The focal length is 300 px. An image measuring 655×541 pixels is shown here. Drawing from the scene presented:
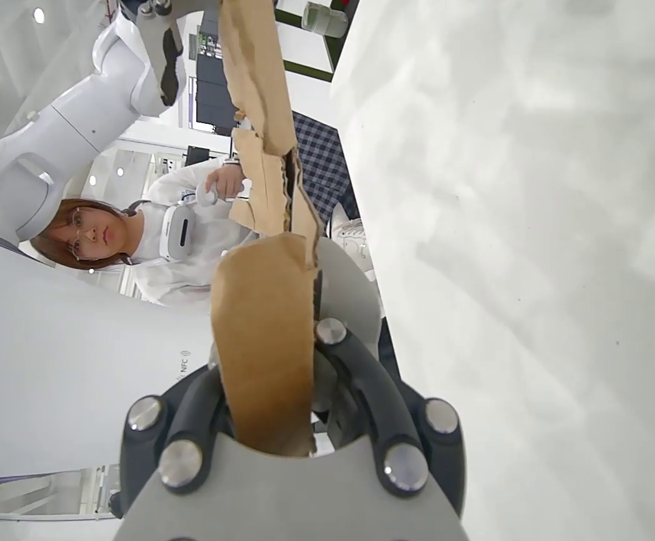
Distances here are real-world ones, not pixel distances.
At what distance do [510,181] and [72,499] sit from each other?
5910 millimetres

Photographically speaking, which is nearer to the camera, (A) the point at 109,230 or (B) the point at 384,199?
(B) the point at 384,199

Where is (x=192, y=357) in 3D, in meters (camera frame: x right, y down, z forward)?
(-0.177, 0.114, 0.380)

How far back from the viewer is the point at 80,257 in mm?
708

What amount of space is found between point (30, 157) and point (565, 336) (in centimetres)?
60.8

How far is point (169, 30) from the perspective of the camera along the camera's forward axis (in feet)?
0.516

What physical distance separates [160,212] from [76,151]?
456 mm

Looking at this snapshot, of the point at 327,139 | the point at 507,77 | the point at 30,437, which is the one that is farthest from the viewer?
the point at 327,139

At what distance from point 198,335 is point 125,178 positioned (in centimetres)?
524.3

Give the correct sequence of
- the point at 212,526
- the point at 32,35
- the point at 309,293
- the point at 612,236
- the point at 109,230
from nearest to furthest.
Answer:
the point at 212,526 → the point at 309,293 → the point at 612,236 → the point at 109,230 → the point at 32,35

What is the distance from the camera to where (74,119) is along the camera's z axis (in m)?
0.354

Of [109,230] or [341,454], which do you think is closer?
[341,454]

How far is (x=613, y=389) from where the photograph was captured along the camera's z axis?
0.159 m

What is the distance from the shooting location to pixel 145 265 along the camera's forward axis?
0.824m

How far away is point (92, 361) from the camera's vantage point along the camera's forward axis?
1.036 feet

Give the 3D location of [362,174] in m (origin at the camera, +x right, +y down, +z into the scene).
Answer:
(0.049, -0.142, 0.443)

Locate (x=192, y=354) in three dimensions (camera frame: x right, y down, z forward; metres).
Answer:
(-0.178, 0.112, 0.382)

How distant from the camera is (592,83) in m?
0.166

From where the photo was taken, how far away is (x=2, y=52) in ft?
9.606

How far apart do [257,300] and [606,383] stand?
20.1cm

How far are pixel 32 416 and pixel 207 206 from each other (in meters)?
0.651

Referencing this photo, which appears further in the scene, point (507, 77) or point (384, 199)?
point (384, 199)

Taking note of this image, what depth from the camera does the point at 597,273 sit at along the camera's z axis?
0.170 meters
